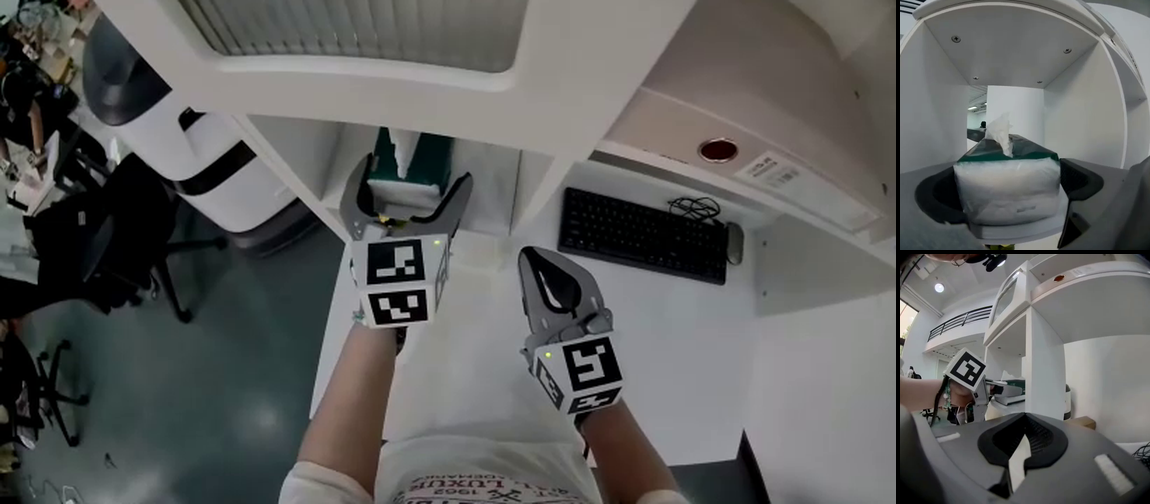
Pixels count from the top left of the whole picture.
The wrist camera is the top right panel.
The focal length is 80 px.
does the surface at <952, 61> sit closer to the lens than the surface at <1061, 98> does
=> yep
is the surface at <988, 164> behind the surface at <939, 95> depth-wise
=> nope
What's the camera's distance to the surface at <981, 68>, in mm?
=> 152
So how far is the surface at <952, 61> from the surface at <939, 95>, in mm?
=> 78
Q: distance between the surface at <942, 120> and the surface at <988, 164>, in mm?
=> 127
The surface at <995, 72> or the surface at <942, 120>, farther from camera?
=> surface at <995, 72>
Report the point-to-point distance between the surface at <981, 68> and the surface at <1061, 98>. (in mm)
=> 206
